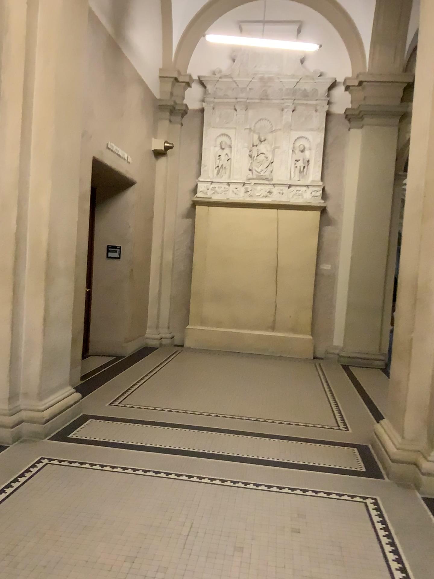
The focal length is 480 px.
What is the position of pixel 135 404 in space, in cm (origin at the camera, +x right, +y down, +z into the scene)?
(-82, 117, 482)

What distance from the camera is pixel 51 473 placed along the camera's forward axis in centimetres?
329

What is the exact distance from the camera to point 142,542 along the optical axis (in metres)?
2.56

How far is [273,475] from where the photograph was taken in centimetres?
349

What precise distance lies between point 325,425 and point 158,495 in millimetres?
2048

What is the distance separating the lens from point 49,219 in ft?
13.0

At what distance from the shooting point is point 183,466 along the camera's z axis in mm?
3549

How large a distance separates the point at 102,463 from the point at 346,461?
1.88 meters

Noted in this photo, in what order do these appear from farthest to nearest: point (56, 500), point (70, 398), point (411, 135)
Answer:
point (70, 398) > point (411, 135) > point (56, 500)

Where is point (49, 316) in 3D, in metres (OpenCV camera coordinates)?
(-1.45, 0.25, 4.15)

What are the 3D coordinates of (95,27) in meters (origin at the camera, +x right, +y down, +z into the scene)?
(-1.19, -2.52, 4.67)

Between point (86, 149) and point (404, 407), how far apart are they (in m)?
3.54

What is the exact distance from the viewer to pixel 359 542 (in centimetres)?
269

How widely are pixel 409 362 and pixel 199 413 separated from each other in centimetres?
204

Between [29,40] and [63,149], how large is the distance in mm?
844

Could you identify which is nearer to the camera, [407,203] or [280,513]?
[280,513]

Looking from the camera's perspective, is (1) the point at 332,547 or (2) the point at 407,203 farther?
(2) the point at 407,203

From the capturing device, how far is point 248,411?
189 inches

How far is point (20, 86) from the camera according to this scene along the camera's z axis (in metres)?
3.78

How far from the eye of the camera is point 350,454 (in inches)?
156

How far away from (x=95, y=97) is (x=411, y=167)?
299 cm

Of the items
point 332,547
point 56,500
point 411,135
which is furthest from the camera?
point 411,135

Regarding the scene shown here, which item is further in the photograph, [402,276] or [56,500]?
[402,276]
